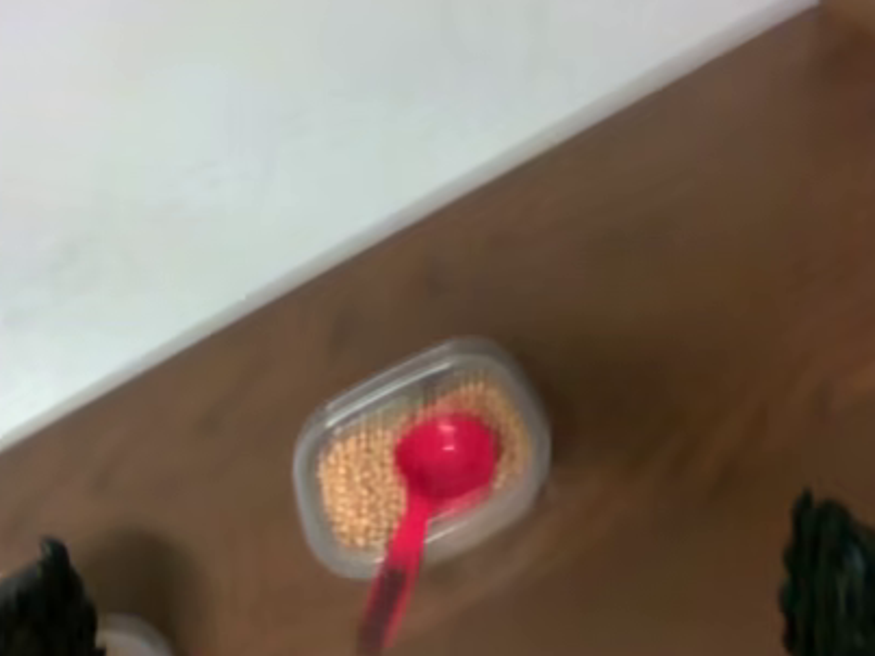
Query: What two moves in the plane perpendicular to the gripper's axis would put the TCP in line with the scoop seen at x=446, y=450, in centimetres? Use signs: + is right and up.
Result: (2, -18)
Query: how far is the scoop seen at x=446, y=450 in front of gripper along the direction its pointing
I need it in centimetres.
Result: 31
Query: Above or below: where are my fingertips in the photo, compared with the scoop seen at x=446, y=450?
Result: below
